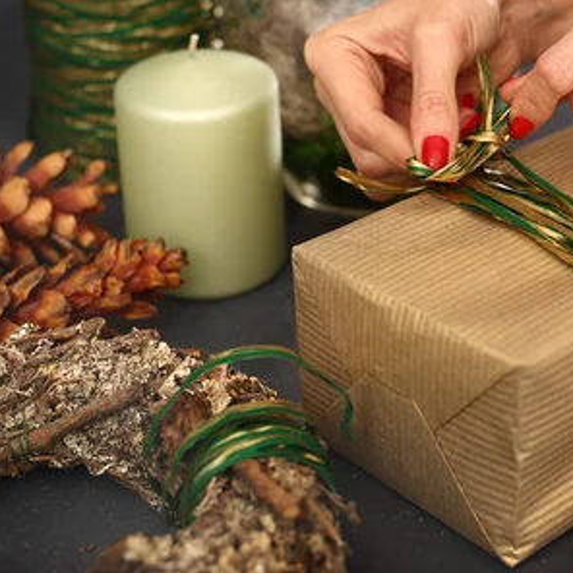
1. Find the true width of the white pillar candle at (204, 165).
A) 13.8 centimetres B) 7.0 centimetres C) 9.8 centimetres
B) 7.0 centimetres
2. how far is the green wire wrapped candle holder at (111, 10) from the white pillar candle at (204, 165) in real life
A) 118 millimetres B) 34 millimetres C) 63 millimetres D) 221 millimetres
A) 118 millimetres
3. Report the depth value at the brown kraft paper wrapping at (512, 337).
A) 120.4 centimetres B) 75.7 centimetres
B) 75.7 centimetres
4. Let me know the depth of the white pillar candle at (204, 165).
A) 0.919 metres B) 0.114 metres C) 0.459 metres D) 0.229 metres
A) 0.919 metres
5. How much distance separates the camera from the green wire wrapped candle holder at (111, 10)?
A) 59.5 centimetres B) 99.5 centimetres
B) 99.5 centimetres
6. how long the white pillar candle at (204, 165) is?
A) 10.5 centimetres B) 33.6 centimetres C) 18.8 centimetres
A) 10.5 centimetres
